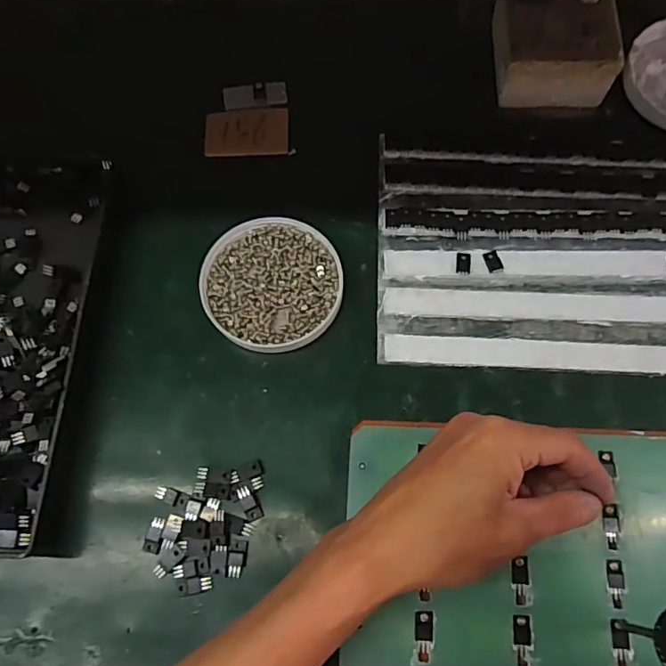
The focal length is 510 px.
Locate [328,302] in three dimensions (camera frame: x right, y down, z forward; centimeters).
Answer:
(-0.2, -2.0, 37.1)

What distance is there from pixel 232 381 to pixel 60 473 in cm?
12.0

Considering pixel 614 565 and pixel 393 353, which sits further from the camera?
pixel 393 353

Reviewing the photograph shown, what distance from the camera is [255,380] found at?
36.1 centimetres

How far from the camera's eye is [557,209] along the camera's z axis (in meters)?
0.39

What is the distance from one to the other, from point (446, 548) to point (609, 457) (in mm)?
147

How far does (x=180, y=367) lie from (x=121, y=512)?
10.3cm

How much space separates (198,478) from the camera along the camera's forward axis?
13.06 inches

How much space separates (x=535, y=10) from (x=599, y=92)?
3.14 inches

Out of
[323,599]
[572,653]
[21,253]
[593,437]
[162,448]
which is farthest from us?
[21,253]

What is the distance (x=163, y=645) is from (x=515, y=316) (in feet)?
1.03

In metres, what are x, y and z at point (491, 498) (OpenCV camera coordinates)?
(0.072, 0.076, 0.221)

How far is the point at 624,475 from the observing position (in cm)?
29.1

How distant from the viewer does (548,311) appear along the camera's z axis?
1.174ft

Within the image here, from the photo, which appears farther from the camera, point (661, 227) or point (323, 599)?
point (661, 227)

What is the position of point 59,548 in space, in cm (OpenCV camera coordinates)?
(-17.0, 13.6, 32.1)

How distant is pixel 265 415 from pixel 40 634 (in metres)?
0.19

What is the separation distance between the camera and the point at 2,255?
406 millimetres

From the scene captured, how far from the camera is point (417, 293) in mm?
369

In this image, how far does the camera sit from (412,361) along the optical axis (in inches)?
13.77

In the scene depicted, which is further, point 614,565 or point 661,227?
point 661,227

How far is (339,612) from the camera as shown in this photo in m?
0.21

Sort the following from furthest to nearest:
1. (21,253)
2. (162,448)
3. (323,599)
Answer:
(21,253), (162,448), (323,599)
